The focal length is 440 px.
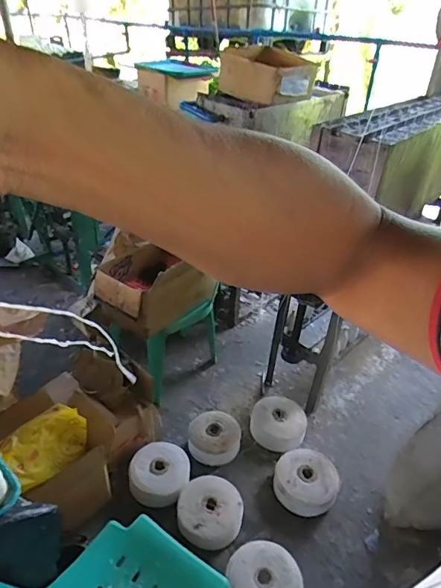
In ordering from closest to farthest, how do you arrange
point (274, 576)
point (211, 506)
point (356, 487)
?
point (274, 576) → point (211, 506) → point (356, 487)

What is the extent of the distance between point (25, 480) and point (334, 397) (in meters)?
1.211

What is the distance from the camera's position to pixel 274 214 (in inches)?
9.83

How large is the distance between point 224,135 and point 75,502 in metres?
1.362

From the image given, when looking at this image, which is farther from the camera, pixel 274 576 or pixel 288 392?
pixel 288 392

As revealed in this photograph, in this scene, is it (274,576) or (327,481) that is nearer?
(274,576)

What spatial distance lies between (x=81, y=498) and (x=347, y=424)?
1009 mm

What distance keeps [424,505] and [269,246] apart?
136.4 centimetres

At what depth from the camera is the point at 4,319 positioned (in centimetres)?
118.2

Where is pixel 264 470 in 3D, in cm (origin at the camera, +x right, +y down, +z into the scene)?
(15.7, 62.4, 154.2)

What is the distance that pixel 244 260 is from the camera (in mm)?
268

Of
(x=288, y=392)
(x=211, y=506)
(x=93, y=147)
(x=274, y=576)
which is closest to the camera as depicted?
(x=93, y=147)

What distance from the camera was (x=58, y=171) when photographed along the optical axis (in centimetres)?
17.9

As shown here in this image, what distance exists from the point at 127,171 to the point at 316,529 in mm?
1473

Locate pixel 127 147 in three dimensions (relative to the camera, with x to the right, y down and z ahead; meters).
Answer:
(-0.041, -0.065, 0.192)

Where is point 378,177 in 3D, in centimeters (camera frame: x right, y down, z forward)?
(46.5, -34.4, 128.4)

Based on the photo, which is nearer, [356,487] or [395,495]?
[395,495]

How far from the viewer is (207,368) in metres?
1.915

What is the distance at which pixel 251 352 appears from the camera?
1.941m

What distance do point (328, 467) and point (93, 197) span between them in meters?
1.463

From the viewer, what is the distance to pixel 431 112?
159.9cm

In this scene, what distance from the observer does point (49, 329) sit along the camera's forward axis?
195.7 centimetres

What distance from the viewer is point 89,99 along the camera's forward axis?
0.173m
